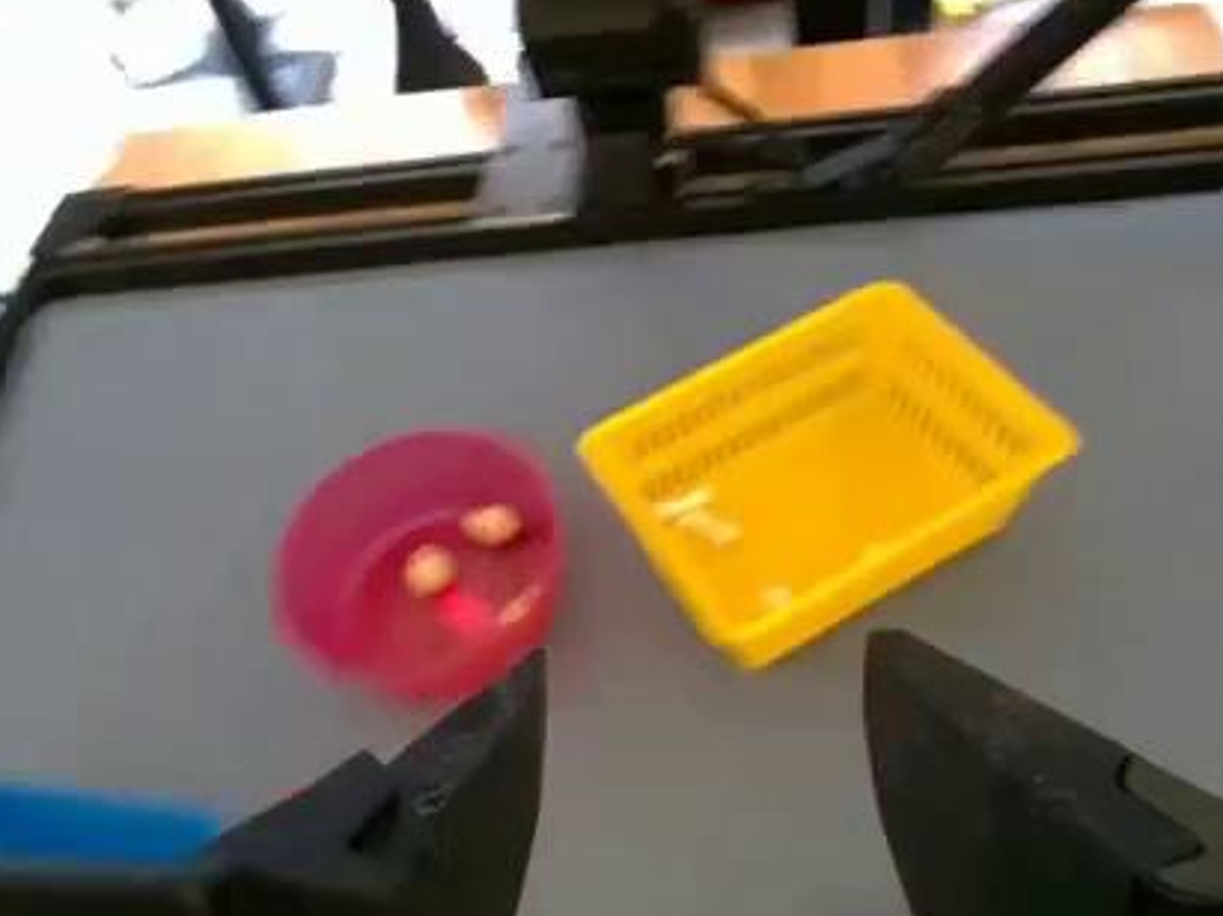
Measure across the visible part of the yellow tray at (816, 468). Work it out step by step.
True size ~ 15.2 cm
Opposite edges: (653, 561), (992, 362)
Size in pixels = sqrt((992 - 653)**2 + (561 - 362)**2) = 393 px
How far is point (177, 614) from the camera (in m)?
0.43
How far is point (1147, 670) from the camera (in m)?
0.35
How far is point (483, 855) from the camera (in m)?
0.07
